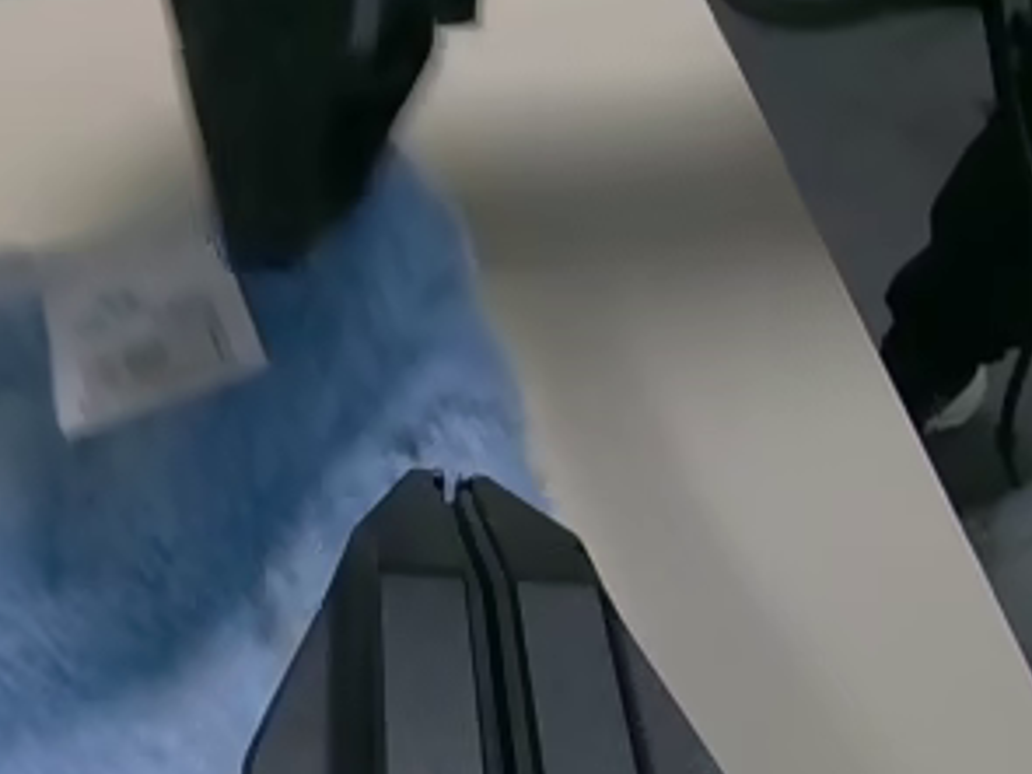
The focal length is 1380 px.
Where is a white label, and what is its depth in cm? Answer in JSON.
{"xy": [148, 320], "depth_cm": 21.5}
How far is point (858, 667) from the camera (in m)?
0.215
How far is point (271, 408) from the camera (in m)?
0.207
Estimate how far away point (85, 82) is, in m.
0.282
